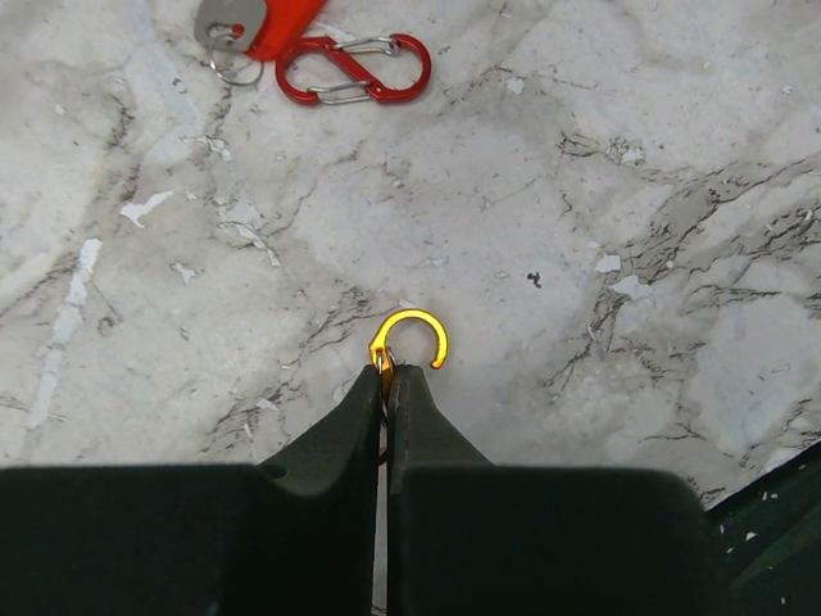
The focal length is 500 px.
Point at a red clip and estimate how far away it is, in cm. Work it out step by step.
Pixel: (338, 51)
Opposite edges: (276, 72), (431, 67)
Size in pixels = sqrt((431 - 276)^2 + (72 - 67)^2) = 155 px
Actual size: about 5.1 cm
Distance = focal length * actual size / size in pixels = 500 * 5.1 / 155 = 16.5 cm
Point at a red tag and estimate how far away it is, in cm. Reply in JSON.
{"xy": [280, 32], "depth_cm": 16.5}
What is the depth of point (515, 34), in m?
0.17
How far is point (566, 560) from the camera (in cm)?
3.0
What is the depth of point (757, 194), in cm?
16.7
